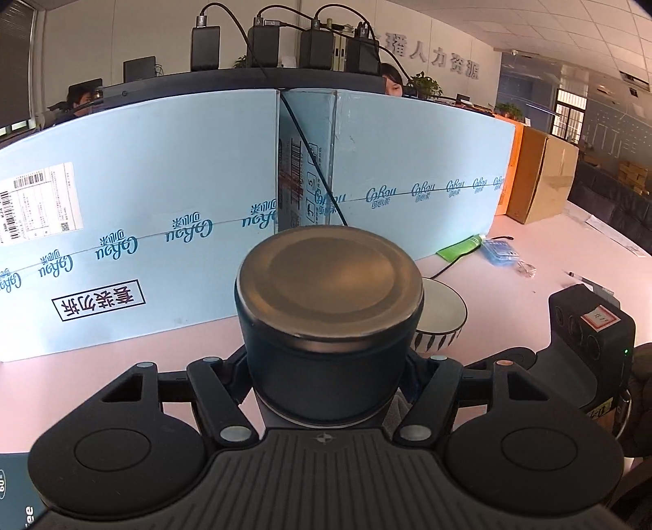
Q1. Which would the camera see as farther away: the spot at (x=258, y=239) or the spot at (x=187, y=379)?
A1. spot at (x=258, y=239)

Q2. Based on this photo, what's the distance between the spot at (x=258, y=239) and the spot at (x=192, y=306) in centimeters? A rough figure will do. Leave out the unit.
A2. 12

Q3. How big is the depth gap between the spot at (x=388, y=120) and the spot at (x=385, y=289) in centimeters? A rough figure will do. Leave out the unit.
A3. 25

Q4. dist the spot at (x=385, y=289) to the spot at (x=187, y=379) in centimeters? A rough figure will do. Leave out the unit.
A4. 7

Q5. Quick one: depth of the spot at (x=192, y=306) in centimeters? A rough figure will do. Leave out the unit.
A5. 35

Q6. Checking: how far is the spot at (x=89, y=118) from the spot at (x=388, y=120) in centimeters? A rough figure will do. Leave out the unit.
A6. 33

